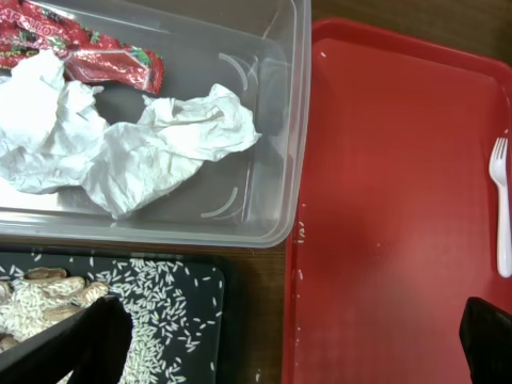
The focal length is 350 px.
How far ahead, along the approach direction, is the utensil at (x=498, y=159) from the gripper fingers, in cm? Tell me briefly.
Roughly 30.6 cm ahead of the tips.
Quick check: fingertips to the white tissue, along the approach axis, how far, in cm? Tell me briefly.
Looks like 16.3 cm.
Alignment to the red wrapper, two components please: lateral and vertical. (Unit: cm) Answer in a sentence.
Shift 20.5 cm left and 7.0 cm up.
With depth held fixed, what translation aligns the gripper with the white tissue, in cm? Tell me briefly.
Approximately 18.4 cm left and 1.3 cm up.
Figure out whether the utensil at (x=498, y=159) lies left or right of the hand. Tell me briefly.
Right, no doubt.
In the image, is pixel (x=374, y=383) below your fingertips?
Yes.
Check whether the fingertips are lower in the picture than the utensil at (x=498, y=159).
Yes.
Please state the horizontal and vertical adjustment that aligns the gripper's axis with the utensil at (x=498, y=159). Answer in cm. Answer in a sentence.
It's 23.5 cm right and 6.8 cm down.
